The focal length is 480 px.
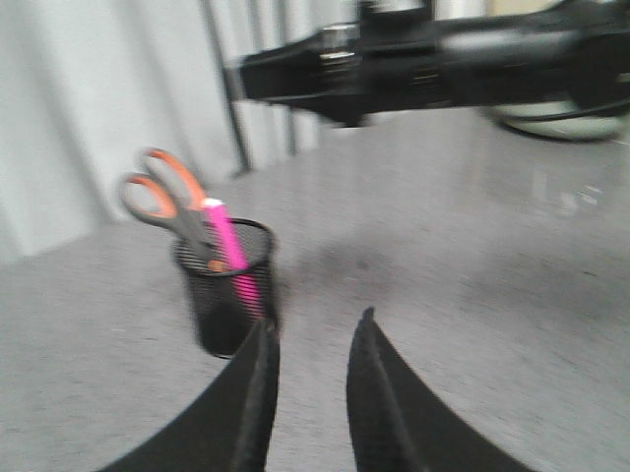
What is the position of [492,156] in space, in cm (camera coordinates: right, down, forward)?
(29.2, -9.9, 80.5)

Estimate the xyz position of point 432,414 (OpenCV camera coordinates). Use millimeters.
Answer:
(18, 30, 75)

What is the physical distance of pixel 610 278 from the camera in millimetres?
527

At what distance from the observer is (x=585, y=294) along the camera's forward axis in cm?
50.6

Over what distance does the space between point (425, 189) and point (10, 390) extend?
1.800 ft

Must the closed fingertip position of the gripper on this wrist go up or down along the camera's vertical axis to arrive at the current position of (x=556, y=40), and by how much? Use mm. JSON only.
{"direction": "up", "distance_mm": 127}

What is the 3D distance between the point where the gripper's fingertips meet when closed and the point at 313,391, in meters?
0.309

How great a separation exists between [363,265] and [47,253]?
14.77 inches

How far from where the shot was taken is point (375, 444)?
0.234ft

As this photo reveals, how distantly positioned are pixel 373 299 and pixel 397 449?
445 mm

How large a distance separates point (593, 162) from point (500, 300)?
40.8cm

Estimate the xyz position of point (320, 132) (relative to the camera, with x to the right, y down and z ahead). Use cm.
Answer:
(0.9, -15.2, 87.5)

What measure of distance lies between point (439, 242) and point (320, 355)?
23.3 cm

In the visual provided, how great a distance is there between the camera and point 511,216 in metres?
0.641

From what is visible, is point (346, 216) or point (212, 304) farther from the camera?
point (346, 216)

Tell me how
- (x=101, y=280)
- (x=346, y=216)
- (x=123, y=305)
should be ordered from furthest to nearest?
(x=346, y=216), (x=101, y=280), (x=123, y=305)

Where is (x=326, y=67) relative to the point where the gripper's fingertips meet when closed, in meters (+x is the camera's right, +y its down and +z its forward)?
(0.007, -0.122, 0.174)

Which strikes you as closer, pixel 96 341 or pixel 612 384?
pixel 612 384

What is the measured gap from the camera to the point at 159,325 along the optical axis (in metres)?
0.473

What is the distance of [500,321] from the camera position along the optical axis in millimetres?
474

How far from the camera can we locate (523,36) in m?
0.264

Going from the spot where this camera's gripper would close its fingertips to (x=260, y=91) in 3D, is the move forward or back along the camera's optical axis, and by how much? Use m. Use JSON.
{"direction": "forward", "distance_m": 0.187}

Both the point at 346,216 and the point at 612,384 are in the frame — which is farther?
the point at 346,216

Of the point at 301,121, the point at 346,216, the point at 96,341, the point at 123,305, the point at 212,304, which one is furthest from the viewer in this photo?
the point at 301,121

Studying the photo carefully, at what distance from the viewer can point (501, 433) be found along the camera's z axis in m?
0.370

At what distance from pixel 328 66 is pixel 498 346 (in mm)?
306

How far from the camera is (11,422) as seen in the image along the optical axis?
382 millimetres
